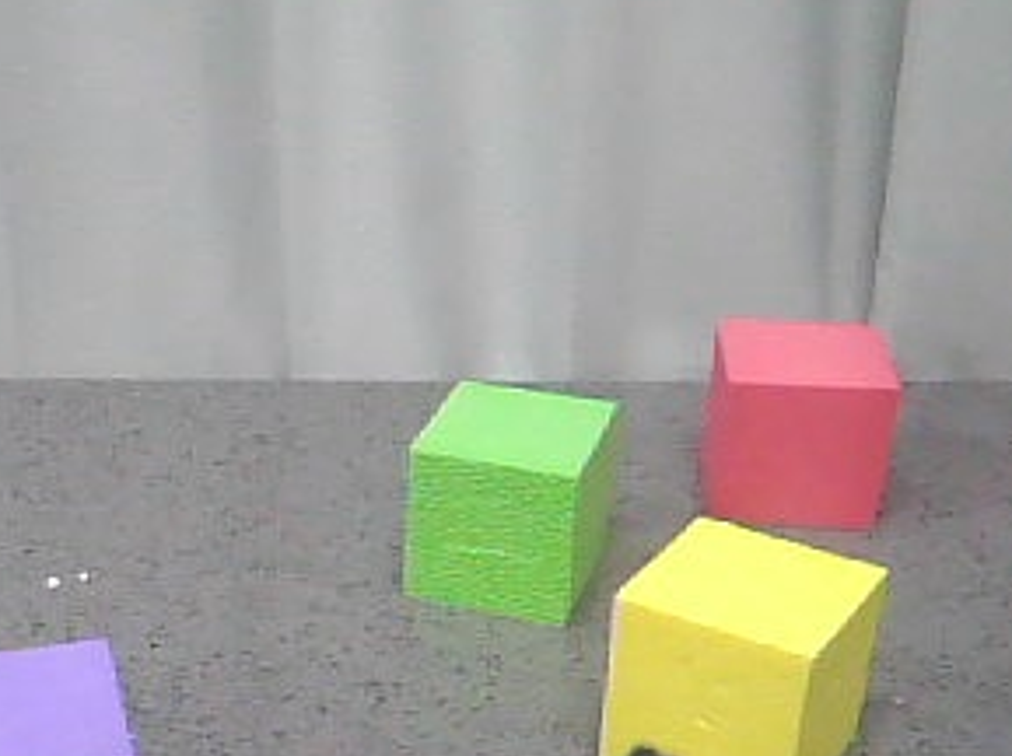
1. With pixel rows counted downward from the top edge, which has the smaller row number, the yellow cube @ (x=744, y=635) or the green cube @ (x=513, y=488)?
the green cube
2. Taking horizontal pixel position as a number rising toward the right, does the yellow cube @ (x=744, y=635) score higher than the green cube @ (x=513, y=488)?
yes
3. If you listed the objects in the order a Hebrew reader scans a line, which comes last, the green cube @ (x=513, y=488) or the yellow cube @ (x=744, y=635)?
the green cube
